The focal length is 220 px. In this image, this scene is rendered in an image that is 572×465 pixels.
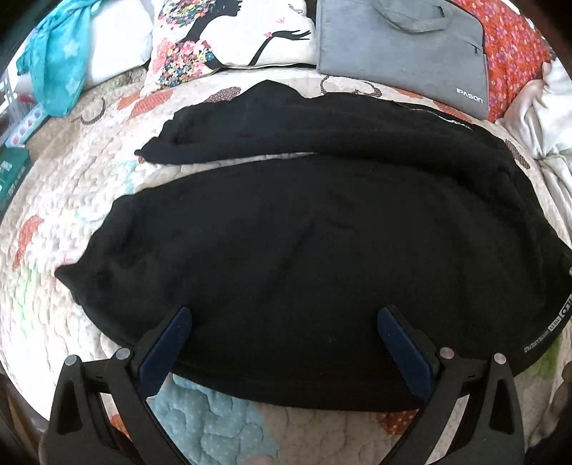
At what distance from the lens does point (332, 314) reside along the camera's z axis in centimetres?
10.5

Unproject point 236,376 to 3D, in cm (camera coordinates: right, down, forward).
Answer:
(-2.4, 6.7, 9.3)

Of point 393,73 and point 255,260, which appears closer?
point 255,260

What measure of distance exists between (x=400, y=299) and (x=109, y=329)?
6.94 inches

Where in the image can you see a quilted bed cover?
(72, 215)

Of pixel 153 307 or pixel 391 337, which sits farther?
pixel 153 307

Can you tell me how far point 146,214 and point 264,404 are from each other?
0.15 meters

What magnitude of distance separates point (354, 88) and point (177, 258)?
13.31 inches

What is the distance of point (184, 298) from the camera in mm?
111

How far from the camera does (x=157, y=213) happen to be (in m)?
0.15

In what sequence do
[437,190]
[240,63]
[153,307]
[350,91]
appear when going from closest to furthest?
[153,307] → [437,190] → [350,91] → [240,63]

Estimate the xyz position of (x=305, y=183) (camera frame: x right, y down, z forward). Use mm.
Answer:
(15, -41, 151)

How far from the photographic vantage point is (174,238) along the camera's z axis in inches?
5.23

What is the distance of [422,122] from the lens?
20.1 centimetres

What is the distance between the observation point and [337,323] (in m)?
0.10

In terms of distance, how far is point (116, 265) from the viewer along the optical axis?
12.1 cm

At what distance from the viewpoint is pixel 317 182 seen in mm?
151

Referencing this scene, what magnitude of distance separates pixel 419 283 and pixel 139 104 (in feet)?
1.60
